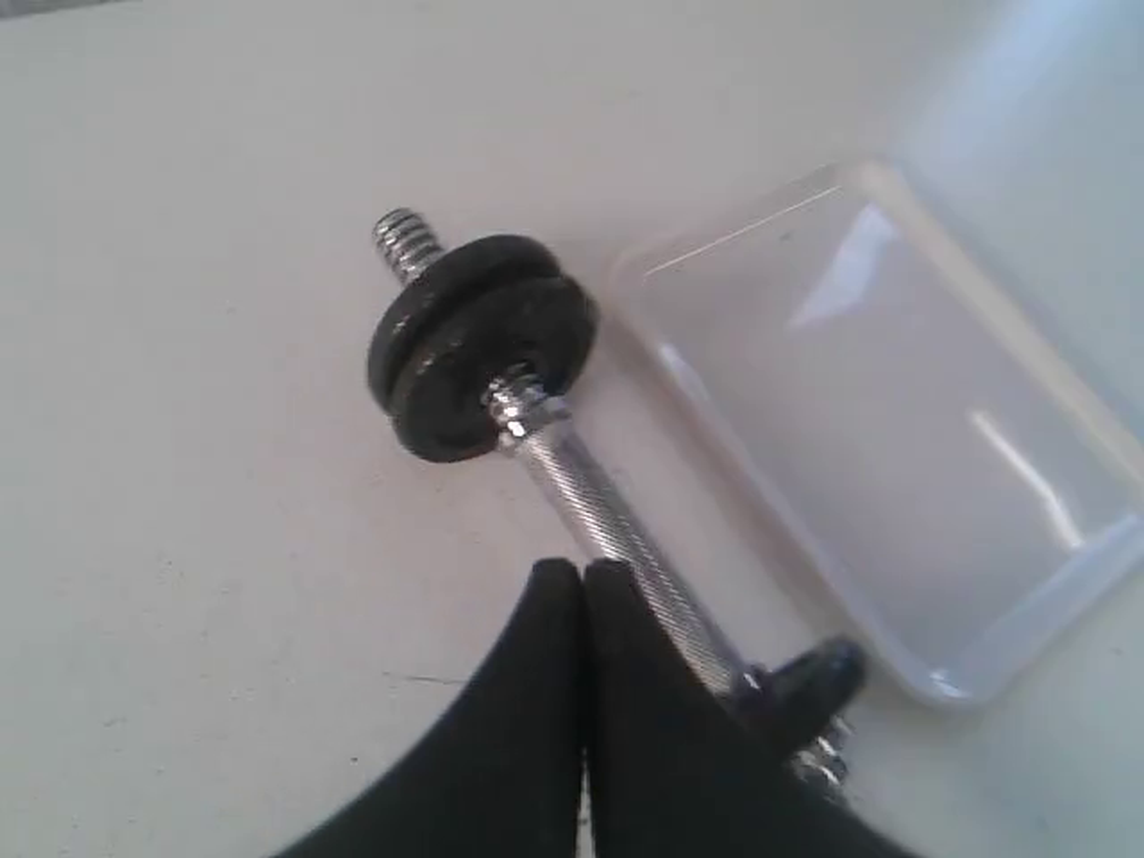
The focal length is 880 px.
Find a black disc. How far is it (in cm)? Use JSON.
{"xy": [533, 322], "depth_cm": 33.8}
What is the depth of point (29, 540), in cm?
33.6
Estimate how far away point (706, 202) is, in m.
0.477
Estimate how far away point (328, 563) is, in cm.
35.3
